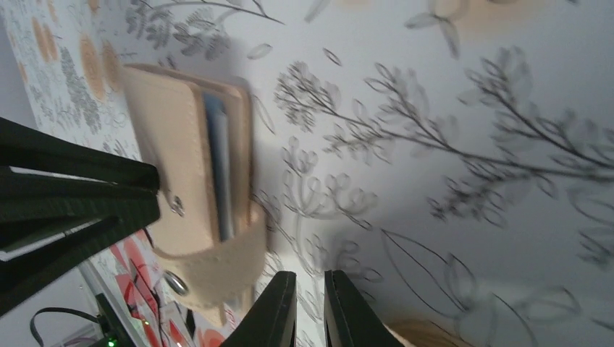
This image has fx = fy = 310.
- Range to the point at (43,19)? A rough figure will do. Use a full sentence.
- The estimated depth of the point at (43,19) from the camera is 26 cm.
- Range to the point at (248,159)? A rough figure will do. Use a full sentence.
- The estimated depth of the point at (248,159) from the camera is 11 cm.
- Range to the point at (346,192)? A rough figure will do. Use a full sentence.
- The estimated depth of the point at (346,192) from the camera is 8 cm.
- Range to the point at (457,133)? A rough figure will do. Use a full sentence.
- The estimated depth of the point at (457,133) from the camera is 6 cm.
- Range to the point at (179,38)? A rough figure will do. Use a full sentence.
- The estimated depth of the point at (179,38) from the camera is 12 cm.
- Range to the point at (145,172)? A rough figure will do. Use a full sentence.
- The estimated depth of the point at (145,172) from the camera is 14 cm.
